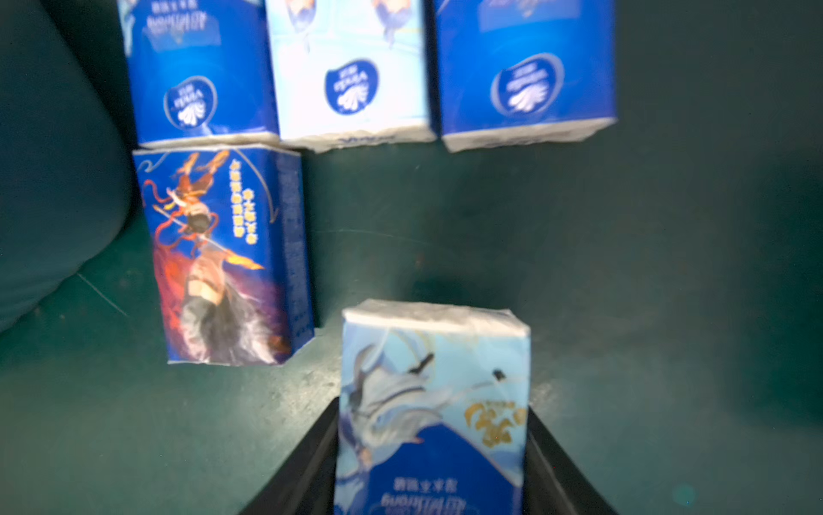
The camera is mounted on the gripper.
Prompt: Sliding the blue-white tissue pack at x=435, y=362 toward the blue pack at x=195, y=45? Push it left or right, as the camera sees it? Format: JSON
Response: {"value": "left"}

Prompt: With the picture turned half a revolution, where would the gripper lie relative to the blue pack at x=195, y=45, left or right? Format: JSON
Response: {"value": "left"}

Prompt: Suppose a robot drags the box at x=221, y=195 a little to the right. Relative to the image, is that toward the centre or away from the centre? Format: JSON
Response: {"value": "toward the centre"}

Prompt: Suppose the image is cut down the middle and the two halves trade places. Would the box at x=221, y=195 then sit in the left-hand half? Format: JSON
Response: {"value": "no"}

